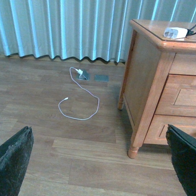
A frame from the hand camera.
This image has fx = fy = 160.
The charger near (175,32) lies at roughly 0.420 m from the camera.
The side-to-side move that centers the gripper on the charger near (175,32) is 0.238 m to the right.
